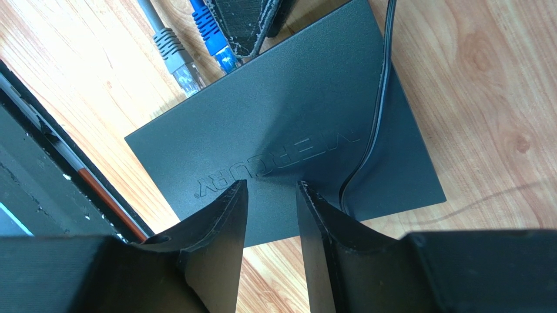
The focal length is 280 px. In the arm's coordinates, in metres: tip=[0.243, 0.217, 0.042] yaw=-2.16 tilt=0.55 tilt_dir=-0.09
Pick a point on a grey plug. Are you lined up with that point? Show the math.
Grey plug: pixel (176, 55)
Spot straight below the gripper: (277, 181)
Offset right in the picture ≈ -0.059 m
Offset up in the picture ≈ 0.065 m
Picture right, in the arm's axes = (cos(yaw), sin(yaw)) = (cos(-2.16), sin(-2.16)) = (-0.556, -0.831)
Picture up, in the arm's axes = (-sin(yaw), cos(yaw)) = (0.831, -0.556)
Move = offset right × picture right + offset up × picture up = -0.059 × (-0.556, -0.831) + 0.065 × (0.831, -0.556) = (0.087, 0.013) m
Target = tip + move = (0.243, 0.217) + (0.087, 0.013) = (0.330, 0.230) m
Length of the move = √(0.087² + 0.013²) = 0.088 m
Lined up (within 0.02 m)? 0.088 ≥ 0.02, so no
